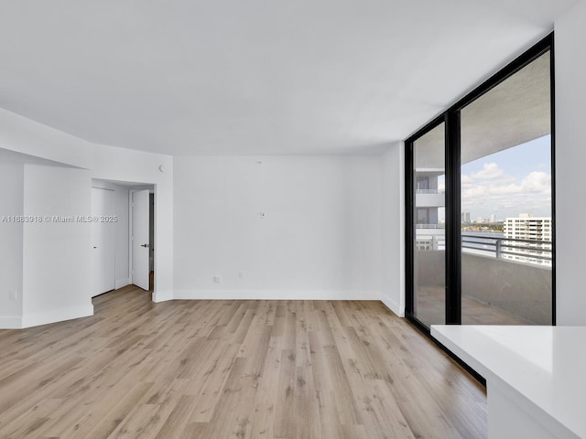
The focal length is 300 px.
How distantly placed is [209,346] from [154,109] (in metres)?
2.67

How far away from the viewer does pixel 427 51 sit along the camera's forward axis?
210 centimetres

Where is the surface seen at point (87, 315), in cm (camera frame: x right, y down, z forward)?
(-306, 142, 442)

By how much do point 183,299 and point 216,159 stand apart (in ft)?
8.57

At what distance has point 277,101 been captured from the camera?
117 inches

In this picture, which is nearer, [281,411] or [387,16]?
[387,16]

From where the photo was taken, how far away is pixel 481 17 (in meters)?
1.75

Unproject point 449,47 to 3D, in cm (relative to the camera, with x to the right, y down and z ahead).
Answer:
(108, -119, 205)

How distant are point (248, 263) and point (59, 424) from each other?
11.5ft

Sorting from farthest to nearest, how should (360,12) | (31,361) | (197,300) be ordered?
1. (197,300)
2. (31,361)
3. (360,12)

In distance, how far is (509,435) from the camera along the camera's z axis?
96 centimetres

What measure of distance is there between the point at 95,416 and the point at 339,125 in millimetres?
3638

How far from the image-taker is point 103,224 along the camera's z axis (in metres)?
5.66

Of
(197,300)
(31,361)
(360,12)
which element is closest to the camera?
(360,12)

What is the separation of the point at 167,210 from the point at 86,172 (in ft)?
4.39

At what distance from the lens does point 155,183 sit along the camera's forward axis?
521 cm

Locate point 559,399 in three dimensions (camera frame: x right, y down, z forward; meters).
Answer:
(0.64, 0.43, 0.71)

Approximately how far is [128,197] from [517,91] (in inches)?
259

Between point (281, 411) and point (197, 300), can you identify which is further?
point (197, 300)

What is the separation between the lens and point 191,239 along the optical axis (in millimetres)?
5434

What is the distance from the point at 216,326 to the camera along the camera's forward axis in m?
4.02

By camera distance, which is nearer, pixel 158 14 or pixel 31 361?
pixel 158 14

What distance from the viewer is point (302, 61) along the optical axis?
224 cm
